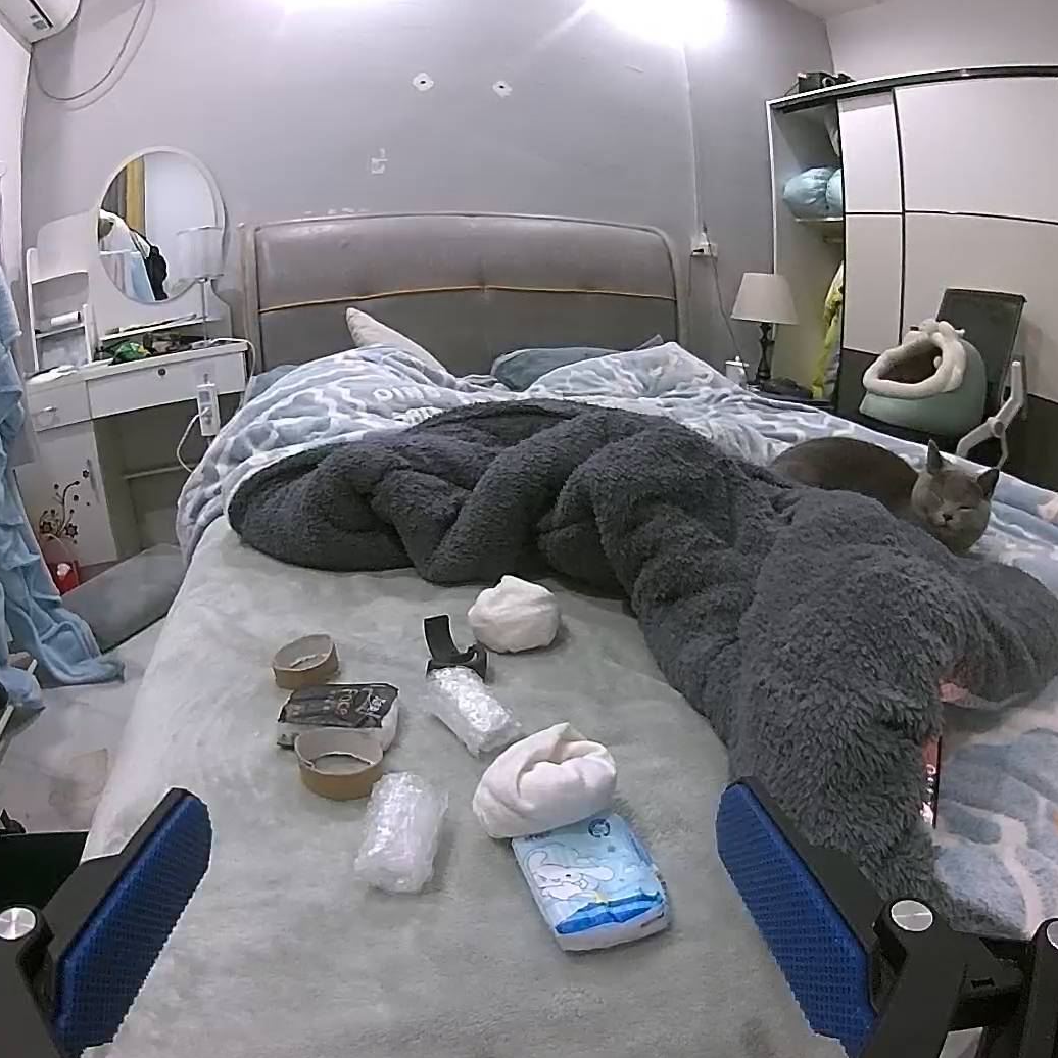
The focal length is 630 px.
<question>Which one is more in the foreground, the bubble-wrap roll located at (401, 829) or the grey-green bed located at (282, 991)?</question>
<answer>It's the grey-green bed.</answer>
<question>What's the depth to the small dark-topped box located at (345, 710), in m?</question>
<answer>Estimated at 0.391 metres.</answer>
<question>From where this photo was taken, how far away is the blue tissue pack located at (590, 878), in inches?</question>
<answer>That's 10.2 inches.</answer>
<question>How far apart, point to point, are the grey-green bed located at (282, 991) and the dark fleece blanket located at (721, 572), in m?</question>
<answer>0.390 metres</answer>
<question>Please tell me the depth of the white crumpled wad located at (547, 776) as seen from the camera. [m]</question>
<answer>I'd estimate 0.285 metres.</answer>
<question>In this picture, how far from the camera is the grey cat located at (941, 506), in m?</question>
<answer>Around 0.563 metres.</answer>
